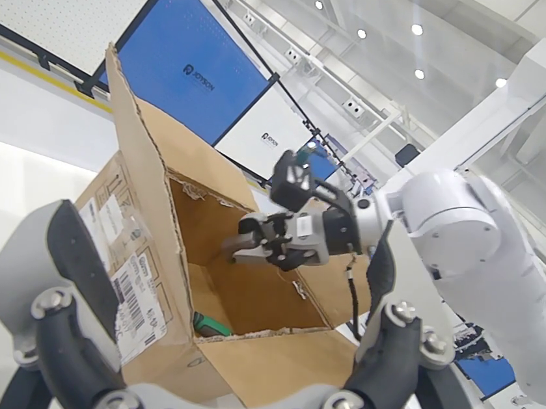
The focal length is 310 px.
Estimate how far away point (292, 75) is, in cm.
730.8
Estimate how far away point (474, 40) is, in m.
6.240
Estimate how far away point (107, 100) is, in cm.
250.2
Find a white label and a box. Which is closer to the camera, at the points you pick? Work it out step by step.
White label: at (139, 323), depth ~ 25.6 cm
Box: at (275, 311), depth ~ 50.9 cm
Depths: 25.6 < 50.9
Answer: white label
